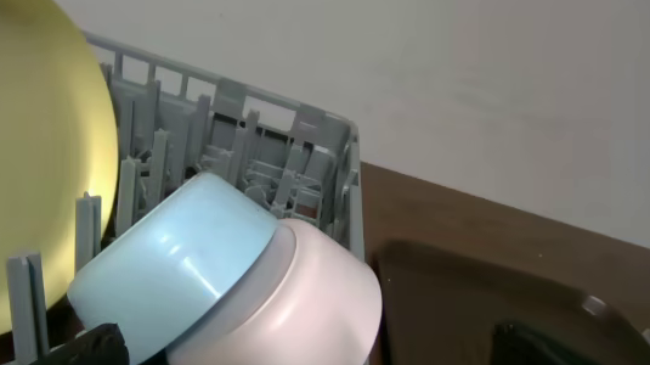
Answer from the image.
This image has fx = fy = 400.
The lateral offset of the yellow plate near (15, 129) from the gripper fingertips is 17.3 centimeters left.
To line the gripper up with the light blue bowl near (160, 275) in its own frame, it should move 6.2 centimeters left and 3.3 centimeters down.
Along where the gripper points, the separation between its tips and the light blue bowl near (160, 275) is 7.3 centimeters.
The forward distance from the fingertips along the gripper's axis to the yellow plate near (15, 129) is 16.1 centimeters.
